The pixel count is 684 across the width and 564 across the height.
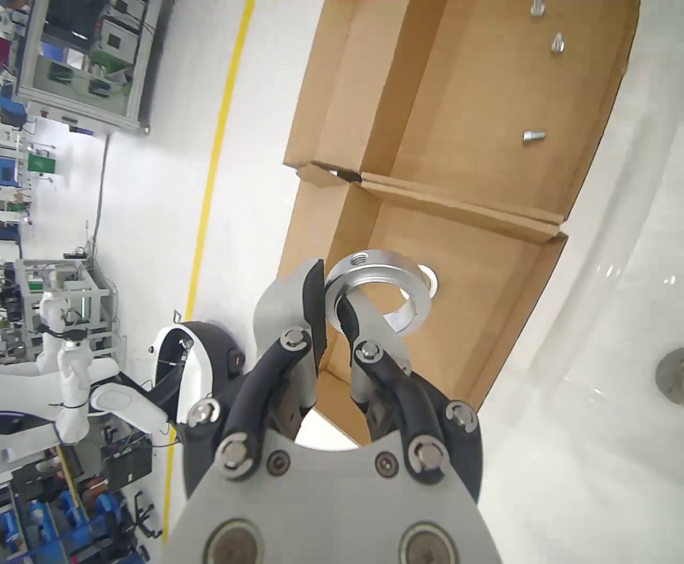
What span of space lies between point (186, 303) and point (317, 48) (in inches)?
83.95

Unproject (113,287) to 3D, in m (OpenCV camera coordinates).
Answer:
(-2.743, 0.025, 3.058)

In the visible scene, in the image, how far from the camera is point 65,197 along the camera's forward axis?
12.572 ft

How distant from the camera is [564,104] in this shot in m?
0.242

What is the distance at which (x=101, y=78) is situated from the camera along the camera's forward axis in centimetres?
194.0

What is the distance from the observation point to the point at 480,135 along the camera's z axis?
0.952 ft

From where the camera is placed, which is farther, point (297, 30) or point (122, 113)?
point (122, 113)

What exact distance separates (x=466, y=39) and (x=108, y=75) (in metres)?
3.105

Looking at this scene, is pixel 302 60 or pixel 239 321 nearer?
pixel 302 60

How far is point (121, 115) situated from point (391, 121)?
2.975 meters

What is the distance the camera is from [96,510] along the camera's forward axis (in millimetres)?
3410

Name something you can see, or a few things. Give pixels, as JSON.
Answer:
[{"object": "silver ring collar", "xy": [377, 286]}]

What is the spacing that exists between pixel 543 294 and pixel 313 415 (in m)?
0.402

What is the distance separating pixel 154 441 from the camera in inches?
107.47

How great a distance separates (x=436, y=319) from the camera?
0.333 m

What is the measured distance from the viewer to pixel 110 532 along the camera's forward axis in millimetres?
2718

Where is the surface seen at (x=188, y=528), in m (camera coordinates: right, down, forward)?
(-0.029, 0.048, 0.047)

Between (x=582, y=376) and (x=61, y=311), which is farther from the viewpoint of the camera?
(x=61, y=311)
